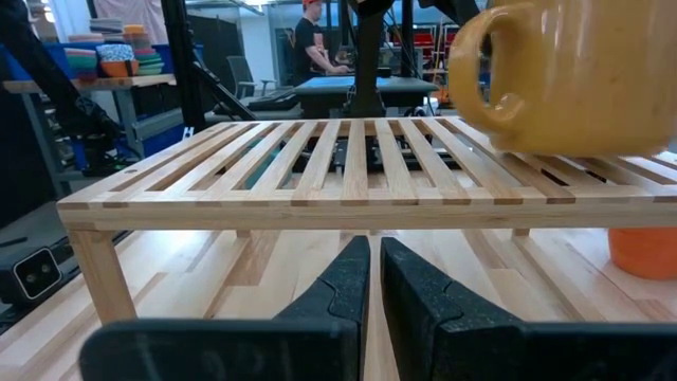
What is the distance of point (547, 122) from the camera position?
18.8 cm

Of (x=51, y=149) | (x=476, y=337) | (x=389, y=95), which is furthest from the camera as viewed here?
(x=51, y=149)

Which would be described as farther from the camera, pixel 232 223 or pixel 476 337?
pixel 232 223

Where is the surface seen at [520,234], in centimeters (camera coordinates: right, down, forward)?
(25.0, 5.8, 47.5)

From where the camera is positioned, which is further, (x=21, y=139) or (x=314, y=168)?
(x=21, y=139)

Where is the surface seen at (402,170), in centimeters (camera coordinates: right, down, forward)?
(4.0, -1.4, 22.4)

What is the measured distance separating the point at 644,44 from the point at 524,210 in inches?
3.69

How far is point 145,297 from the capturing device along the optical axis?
0.366 metres

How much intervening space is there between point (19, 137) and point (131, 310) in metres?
2.768

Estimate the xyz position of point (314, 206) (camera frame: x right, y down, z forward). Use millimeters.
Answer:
(-15, 8, 189)

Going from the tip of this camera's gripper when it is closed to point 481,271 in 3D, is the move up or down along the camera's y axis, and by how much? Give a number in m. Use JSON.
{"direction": "down", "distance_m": 0.074}

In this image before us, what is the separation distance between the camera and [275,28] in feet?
13.837

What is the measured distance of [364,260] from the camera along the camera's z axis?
0.085 m

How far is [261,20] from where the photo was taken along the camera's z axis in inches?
167.65

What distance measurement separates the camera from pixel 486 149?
0.834ft

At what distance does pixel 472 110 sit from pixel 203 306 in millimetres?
314

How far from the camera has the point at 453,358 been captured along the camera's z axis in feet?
0.168

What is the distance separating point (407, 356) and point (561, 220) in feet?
0.517

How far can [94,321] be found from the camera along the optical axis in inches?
13.21

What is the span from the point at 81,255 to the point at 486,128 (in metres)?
0.260

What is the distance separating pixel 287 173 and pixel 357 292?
0.557 ft

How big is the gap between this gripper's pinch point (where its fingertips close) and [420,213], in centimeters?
8.6

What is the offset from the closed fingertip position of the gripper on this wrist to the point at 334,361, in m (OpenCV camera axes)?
(-0.011, -0.001, -0.075)

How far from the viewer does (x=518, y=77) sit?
191 millimetres

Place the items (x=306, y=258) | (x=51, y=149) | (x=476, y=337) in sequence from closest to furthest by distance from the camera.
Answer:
(x=476, y=337) < (x=306, y=258) < (x=51, y=149)

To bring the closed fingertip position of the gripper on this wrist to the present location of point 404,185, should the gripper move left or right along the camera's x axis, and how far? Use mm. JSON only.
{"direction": "right", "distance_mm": 27}

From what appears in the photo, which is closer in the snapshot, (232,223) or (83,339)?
(232,223)
